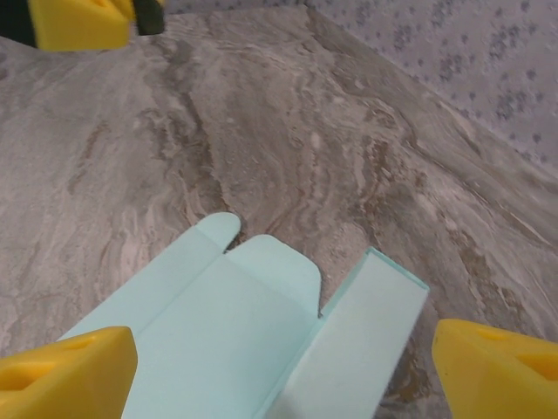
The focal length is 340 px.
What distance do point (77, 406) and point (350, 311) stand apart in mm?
129

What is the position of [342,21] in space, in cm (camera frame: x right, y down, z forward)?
(13.5, -40.9, 73.5)

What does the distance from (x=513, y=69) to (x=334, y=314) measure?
1.629ft

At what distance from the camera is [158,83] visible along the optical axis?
48.4cm

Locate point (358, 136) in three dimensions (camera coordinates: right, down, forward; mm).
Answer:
(105, -98, 454)

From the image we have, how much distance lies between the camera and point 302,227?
1.117 ft

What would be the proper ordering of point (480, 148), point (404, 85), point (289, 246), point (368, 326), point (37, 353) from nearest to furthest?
1. point (37, 353)
2. point (368, 326)
3. point (289, 246)
4. point (480, 148)
5. point (404, 85)

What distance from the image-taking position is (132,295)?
10.73 inches

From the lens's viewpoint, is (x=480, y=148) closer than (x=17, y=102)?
No

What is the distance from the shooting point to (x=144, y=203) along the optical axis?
0.337 meters

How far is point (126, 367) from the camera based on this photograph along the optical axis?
0.293 feet

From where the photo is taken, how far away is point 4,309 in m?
0.255

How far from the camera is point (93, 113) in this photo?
0.422 metres

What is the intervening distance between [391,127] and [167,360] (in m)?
0.403

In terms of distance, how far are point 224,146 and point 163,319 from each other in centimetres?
21.9

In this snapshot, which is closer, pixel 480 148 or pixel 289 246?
pixel 289 246

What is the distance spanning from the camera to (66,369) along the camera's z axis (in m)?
0.068
